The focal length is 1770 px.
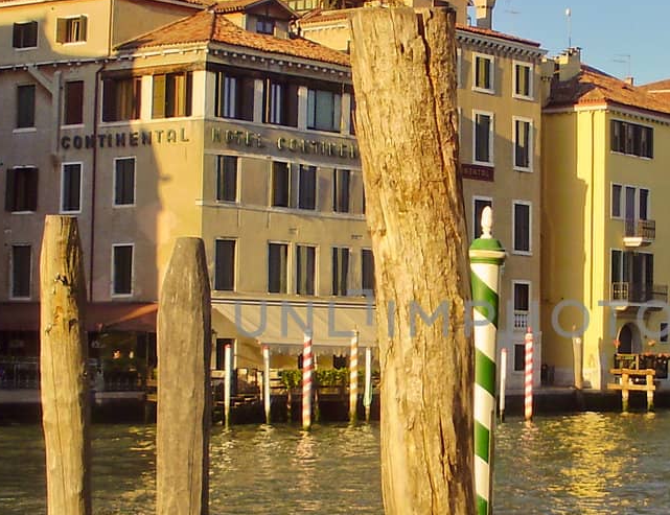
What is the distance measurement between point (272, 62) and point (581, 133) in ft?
35.9

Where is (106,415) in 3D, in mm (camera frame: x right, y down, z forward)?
(-3948, 2736, 30980)

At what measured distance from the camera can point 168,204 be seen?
112 ft

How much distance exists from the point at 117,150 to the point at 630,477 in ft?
52.7

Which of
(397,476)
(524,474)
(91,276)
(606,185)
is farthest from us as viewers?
(606,185)

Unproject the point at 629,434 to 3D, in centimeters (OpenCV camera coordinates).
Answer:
(518, 311, 3084)

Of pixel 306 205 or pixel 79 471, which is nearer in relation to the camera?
pixel 79 471

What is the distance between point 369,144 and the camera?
11.9ft

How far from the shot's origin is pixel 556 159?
4353 cm

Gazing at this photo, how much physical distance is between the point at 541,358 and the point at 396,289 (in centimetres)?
3998

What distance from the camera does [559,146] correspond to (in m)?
43.5

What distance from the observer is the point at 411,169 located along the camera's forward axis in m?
3.55

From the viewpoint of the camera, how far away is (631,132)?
143 feet

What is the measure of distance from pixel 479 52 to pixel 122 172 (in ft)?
30.8

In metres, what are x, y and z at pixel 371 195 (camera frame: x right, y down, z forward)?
(0.07, -0.12, 3.59)

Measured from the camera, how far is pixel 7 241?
119ft

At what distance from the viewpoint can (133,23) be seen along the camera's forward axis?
3596 cm

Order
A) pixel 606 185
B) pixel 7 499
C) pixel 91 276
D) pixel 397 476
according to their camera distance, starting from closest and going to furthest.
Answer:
pixel 397 476, pixel 7 499, pixel 91 276, pixel 606 185

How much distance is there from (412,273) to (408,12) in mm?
526

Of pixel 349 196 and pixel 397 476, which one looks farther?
pixel 349 196

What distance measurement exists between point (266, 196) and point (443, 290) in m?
31.6

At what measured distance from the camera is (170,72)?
34.4 meters

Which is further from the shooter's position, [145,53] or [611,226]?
[611,226]
